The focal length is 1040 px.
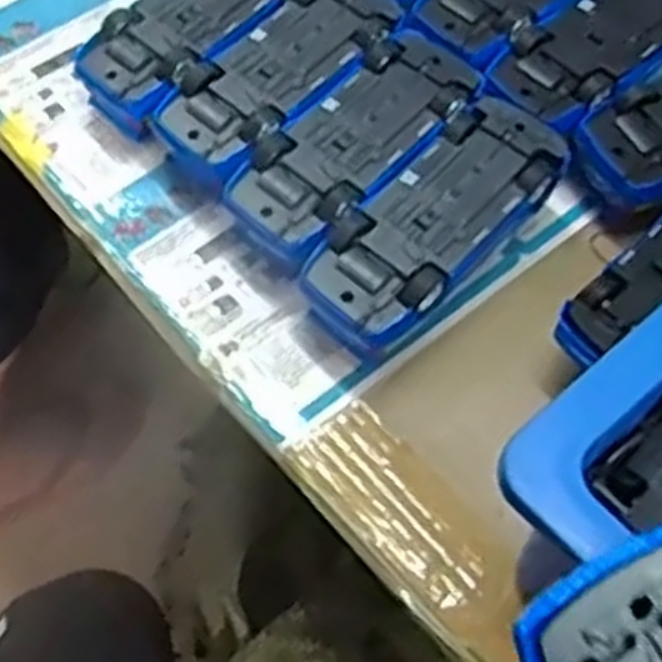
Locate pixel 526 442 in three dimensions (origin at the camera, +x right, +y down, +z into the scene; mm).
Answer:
(58, 33, 316)

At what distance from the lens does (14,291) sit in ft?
2.704

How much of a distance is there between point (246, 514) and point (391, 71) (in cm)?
30.4

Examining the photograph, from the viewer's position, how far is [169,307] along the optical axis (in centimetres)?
46.1

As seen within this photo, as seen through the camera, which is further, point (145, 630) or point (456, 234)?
point (145, 630)

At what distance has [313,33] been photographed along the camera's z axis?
488mm

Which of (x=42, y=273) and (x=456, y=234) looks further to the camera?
(x=42, y=273)

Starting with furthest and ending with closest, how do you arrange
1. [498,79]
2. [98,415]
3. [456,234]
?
[98,415] > [498,79] > [456,234]

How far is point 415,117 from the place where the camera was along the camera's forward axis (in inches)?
18.33

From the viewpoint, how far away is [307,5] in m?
0.495

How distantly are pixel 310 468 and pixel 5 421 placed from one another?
804 mm

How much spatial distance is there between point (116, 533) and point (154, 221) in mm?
727

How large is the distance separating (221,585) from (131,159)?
0.902 feet

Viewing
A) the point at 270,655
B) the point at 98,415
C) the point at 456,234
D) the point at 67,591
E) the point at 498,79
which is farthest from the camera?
the point at 98,415

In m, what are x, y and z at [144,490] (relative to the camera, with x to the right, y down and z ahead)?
(-0.204, 0.174, 1.146)

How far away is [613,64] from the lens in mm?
487

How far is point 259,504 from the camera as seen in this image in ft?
2.148

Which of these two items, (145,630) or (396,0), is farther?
(145,630)

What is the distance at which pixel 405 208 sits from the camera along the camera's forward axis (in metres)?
0.442

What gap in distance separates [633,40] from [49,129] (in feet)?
0.933

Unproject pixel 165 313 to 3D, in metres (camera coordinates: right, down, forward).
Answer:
(-0.073, -0.008, 0.460)

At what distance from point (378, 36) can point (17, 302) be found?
0.462 meters

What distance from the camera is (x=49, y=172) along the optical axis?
1.617ft
